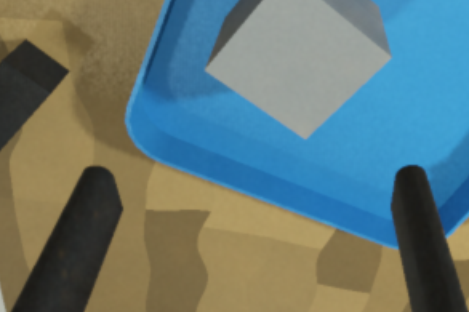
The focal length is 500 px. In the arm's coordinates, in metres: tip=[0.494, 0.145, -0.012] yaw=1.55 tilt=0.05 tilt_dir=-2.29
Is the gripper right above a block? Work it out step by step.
Block: at (300, 40)
Where the gripper would land: (275, 65)
Gap right in the picture ≈ 0.009 m
Gap up in the picture ≈ 0.009 m
Picture right, in the arm's axes = (cos(yaw), sin(yaw)) = (cos(1.55), sin(1.55)) = (0.021, 1.000)
Picture up, in the arm's axes = (-sin(yaw), cos(yaw)) = (-1.000, 0.021)
Move = gap right · picture right + gap up · picture up = 0.009 · (0.021, 1.000) + 0.009 · (-1.000, 0.021) = (-0.009, 0.009) m
New position = tip + move = (0.494, 0.145) + (-0.009, 0.009) = (0.485, 0.154) m
Length of the move = √((-0.009)² + 0.009²) = 0.013 m
Lined up (within 0.02 m)? 0.013 < 0.02, so yes
